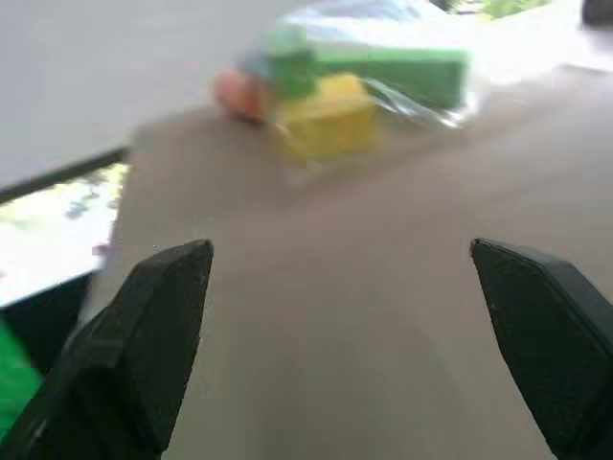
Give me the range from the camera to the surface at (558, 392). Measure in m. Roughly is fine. I'd estimate 0.07 meters.
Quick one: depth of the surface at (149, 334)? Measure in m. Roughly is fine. Its depth is about 0.06 meters.
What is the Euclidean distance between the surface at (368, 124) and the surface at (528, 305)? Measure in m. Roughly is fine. Roughly 0.31 meters in a straight line.
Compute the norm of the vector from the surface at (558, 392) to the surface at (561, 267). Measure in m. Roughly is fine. Estimated: 0.02 meters.
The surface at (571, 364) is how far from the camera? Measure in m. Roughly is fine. The camera is 0.06 meters from the surface at (571, 364).
